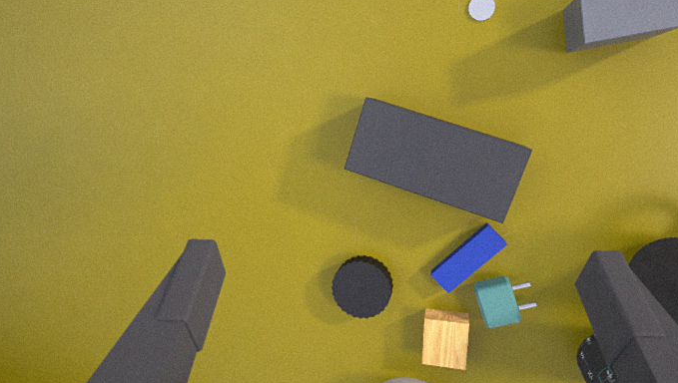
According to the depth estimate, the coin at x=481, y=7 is 14.2in from the camera.
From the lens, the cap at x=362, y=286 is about 16.3in away.
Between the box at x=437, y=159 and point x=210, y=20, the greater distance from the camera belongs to point x=210, y=20.
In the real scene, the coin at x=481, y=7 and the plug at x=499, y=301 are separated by 9.8in, point to point.
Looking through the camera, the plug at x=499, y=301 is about 14.9in away.
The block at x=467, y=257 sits 15.3in from the camera.
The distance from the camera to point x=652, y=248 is 13.9in.
